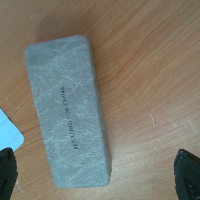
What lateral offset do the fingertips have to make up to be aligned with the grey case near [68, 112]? 2.6cm to the left
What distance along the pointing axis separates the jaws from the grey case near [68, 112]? 6.9cm
